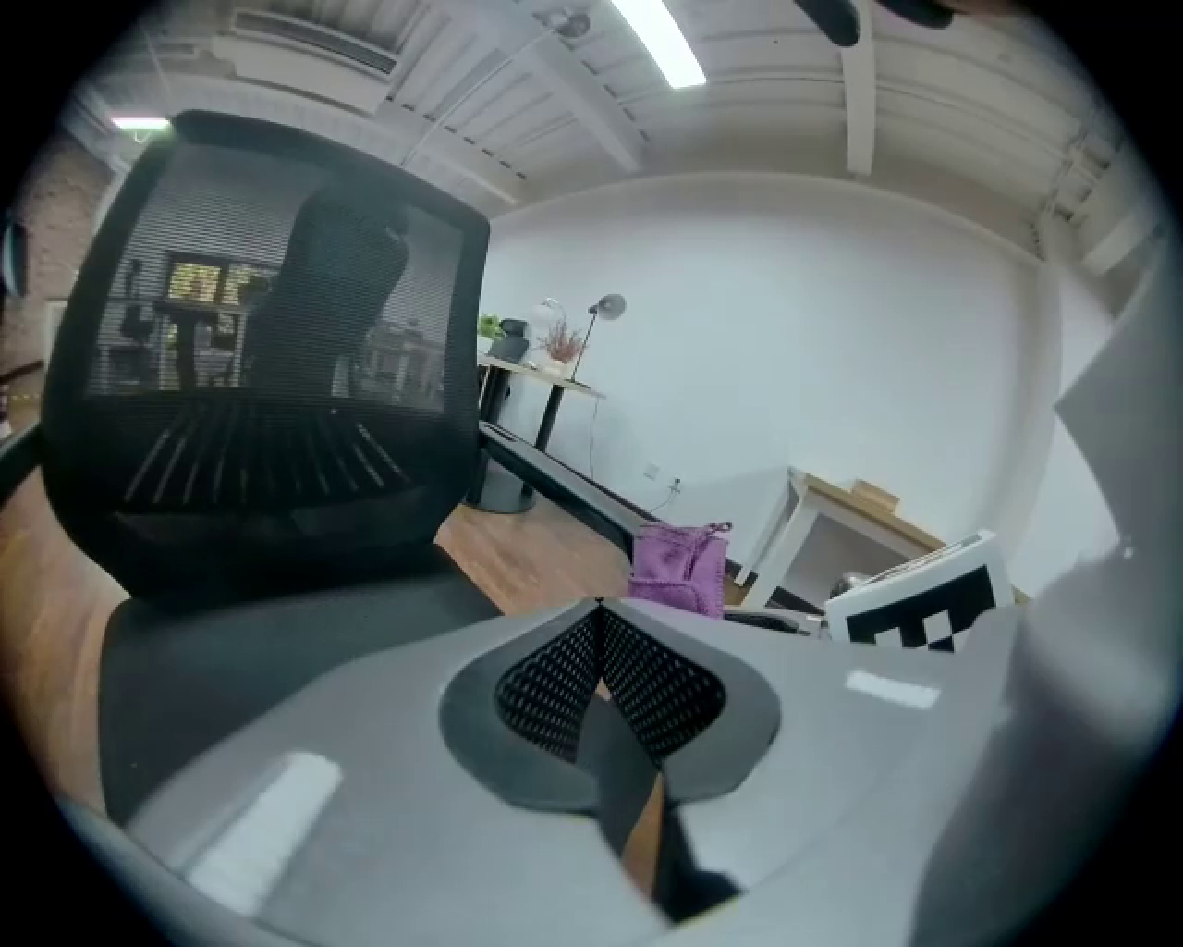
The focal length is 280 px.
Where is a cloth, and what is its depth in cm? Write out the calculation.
Position in the image: (681, 565)
Endpoints: (633, 563), (725, 571)
Span in pixels = √((725 − 633)² + (571 − 563)²) = 92 px
Real span ≈ 6.4 cm
Depth = focal length × real span ÷ span in pixels = 280 × 6.4 ÷ 92 = 19.5 cm
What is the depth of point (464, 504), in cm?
137.3
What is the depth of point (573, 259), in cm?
222.9
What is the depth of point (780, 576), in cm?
62.3
